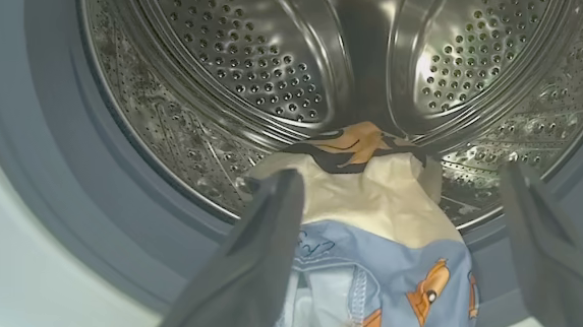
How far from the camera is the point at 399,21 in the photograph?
532 millimetres

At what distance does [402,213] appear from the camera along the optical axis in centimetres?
32.9

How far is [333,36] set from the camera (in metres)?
0.554

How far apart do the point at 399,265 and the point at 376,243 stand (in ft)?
0.069

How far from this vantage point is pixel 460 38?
53.0 centimetres

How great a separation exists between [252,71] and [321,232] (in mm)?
326

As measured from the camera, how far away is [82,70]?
27.7cm

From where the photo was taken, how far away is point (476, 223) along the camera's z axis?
13.07 inches

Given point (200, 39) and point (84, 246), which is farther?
point (200, 39)

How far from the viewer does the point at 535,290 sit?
0.078 metres

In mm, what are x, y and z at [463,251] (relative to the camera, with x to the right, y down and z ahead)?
(99, 52, 276)

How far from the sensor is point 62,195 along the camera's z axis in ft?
0.813

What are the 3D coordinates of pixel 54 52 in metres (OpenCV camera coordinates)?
(-0.100, -0.049, 0.241)

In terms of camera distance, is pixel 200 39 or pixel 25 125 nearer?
pixel 25 125

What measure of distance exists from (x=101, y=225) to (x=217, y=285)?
7.44 inches

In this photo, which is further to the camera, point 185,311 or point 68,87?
point 68,87

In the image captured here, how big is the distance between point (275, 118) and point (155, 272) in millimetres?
359

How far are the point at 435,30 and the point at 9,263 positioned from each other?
0.435m

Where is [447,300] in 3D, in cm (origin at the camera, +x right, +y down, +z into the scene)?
(8.4, 7.5, 26.1)

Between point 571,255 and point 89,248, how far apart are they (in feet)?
0.772

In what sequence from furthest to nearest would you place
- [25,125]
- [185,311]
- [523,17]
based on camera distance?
[523,17] > [25,125] > [185,311]

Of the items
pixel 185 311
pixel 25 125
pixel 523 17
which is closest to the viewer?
pixel 185 311

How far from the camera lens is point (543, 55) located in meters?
0.520
